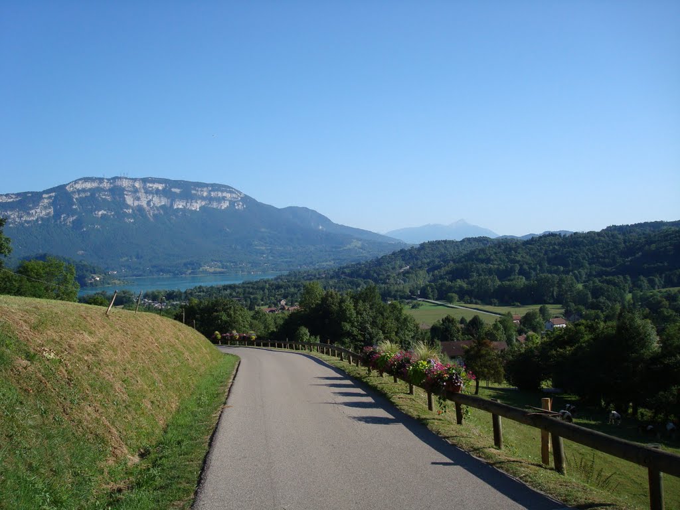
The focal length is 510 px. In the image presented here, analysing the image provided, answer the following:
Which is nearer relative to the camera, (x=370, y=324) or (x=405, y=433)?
(x=405, y=433)

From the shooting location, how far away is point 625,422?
3519 centimetres

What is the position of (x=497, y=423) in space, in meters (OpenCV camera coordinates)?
(2.68, 2.88, 8.66)

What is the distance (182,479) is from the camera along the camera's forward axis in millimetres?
6930

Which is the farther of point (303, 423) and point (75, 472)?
point (303, 423)

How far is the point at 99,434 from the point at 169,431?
239 cm

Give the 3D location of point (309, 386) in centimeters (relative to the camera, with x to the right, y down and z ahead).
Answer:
(-100, 432, 1670)

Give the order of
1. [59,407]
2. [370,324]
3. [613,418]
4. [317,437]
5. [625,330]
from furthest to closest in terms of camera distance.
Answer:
[370,324] > [625,330] > [613,418] > [317,437] > [59,407]

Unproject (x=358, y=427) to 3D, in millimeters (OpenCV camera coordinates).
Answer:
(355, 3360, 9852)

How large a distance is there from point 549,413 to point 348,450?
3.14 meters

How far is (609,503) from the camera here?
555cm

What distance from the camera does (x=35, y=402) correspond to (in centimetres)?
721

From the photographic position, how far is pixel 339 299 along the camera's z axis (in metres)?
74.6

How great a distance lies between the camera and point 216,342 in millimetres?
61344

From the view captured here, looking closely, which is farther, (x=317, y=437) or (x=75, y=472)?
(x=317, y=437)

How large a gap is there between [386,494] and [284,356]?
28678 millimetres

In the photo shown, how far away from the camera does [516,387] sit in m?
62.6

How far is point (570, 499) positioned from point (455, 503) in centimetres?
132

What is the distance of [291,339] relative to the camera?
69750mm

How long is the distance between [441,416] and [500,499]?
20.1 feet

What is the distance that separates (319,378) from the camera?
19.0 meters

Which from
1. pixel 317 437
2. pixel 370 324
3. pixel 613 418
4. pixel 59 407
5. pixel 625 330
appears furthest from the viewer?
pixel 370 324

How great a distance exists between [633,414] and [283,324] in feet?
169
